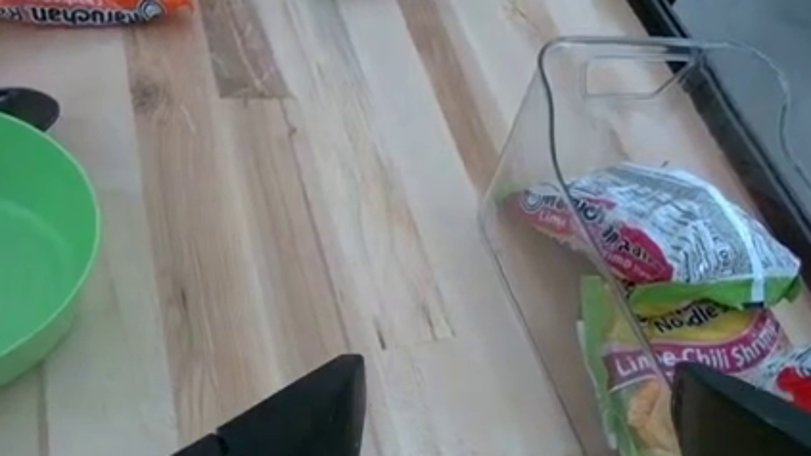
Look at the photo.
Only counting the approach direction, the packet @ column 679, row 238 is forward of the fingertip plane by 183 millimeters.
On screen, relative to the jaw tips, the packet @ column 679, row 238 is higher.
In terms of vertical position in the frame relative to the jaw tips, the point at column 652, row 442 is further down.
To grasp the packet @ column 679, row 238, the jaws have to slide right.
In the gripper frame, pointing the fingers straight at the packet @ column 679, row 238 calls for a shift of 90 millimeters right and 28 millimeters down.
